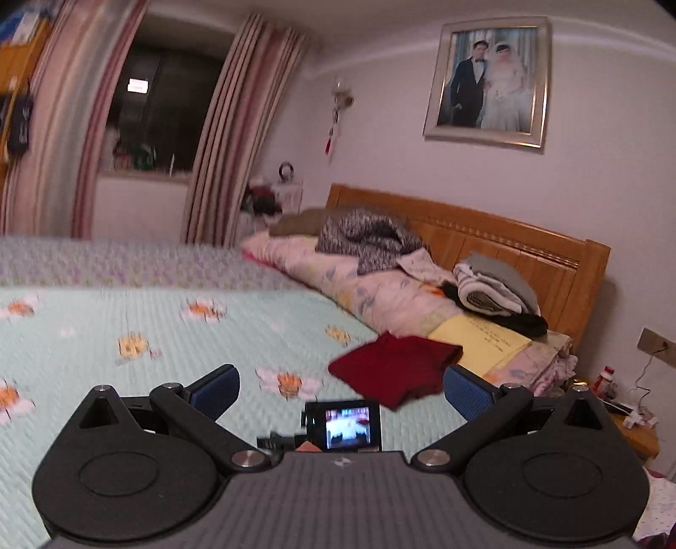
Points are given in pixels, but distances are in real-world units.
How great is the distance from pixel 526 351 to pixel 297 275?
3.245ft

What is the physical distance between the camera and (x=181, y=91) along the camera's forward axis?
2.30 metres

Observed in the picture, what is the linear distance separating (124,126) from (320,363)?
9.465 ft

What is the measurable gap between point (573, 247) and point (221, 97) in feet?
8.57

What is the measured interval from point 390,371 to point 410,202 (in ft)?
3.71

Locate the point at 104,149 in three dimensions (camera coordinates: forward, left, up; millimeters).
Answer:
(1807, 1914, 1147)

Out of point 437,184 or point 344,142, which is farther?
point 344,142

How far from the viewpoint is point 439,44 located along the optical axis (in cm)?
151.0

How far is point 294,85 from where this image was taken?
250.4 centimetres

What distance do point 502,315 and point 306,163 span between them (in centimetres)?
223.3

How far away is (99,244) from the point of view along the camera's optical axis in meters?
1.24

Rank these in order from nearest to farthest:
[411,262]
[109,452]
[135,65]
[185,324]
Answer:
[109,452] < [185,324] < [411,262] < [135,65]

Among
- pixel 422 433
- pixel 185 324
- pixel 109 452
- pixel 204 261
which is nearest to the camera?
pixel 109 452

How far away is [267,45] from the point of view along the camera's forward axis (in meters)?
2.10

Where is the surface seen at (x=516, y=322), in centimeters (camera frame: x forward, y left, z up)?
(80.1, -49.8, -8.9)

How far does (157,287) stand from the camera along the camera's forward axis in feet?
3.09

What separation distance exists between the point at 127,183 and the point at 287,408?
238.6 cm

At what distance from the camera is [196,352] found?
2.098ft

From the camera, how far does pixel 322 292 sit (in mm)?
1277

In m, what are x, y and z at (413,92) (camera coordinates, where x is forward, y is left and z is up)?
(1.715, -0.461, 1.288)

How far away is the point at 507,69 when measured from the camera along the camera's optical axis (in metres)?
1.22

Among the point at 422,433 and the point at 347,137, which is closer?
the point at 422,433

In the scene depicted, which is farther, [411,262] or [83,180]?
[83,180]
